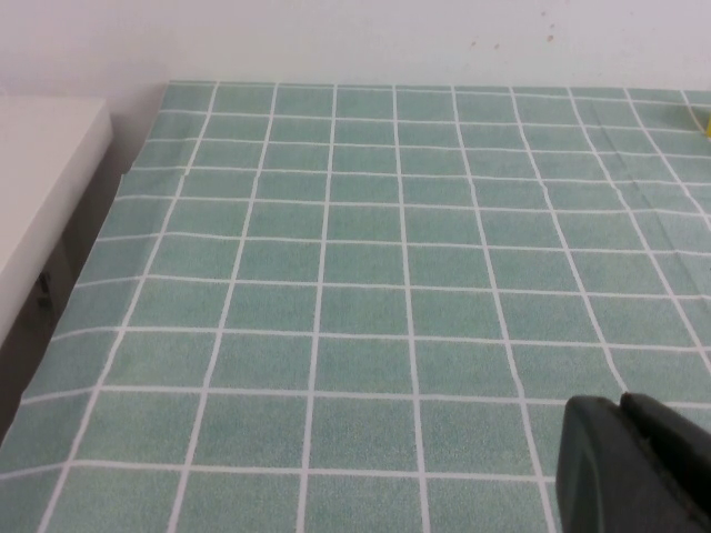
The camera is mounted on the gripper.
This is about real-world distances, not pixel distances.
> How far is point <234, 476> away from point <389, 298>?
143 millimeters
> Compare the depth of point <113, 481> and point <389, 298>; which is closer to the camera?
Point <113, 481>
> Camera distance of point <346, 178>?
500 millimeters
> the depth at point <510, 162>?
526 millimeters
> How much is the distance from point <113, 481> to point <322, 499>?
94 millimeters
